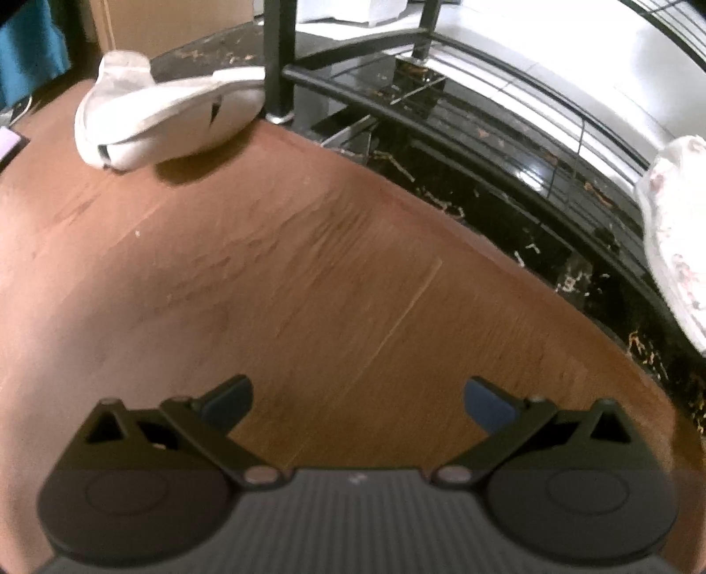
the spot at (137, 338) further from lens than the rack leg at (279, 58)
no
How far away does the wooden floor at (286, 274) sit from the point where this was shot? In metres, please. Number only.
0.196
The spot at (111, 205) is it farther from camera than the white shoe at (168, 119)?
yes
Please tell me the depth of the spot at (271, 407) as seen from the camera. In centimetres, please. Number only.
15.9
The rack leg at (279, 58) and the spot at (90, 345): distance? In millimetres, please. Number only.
258
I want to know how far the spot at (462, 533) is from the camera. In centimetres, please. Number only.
4.2
